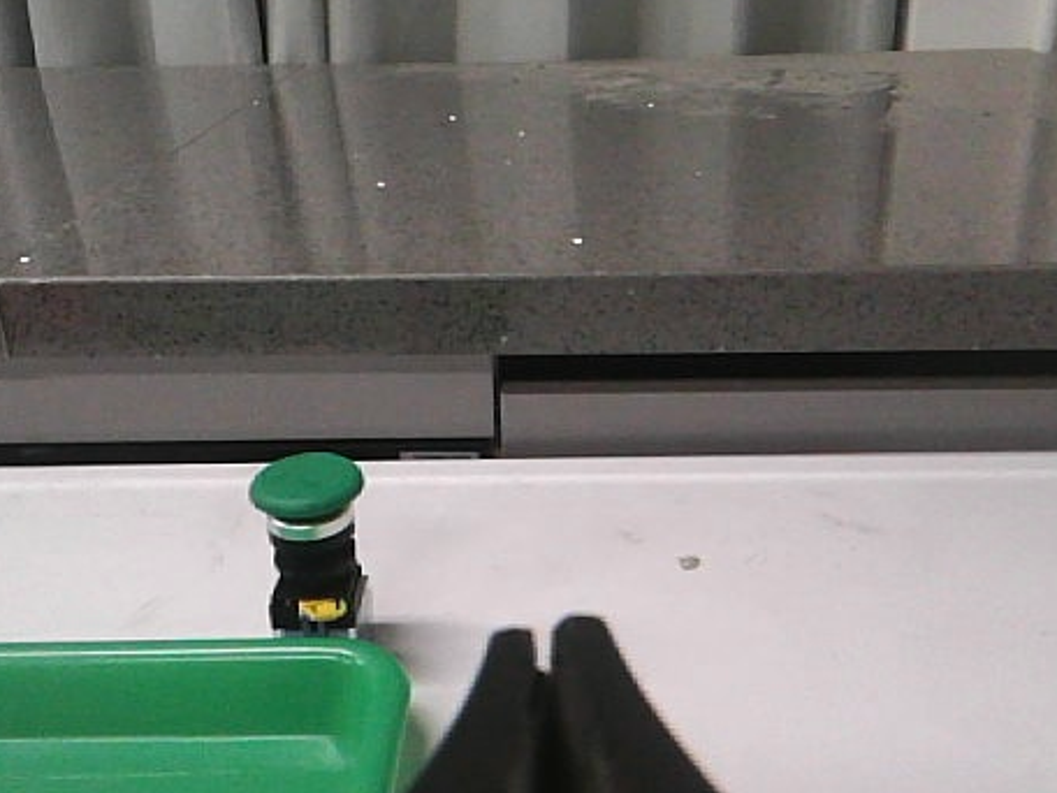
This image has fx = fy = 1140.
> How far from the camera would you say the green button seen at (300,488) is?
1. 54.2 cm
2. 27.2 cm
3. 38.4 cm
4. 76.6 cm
3
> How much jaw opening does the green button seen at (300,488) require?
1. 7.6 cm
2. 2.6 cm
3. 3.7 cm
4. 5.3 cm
3
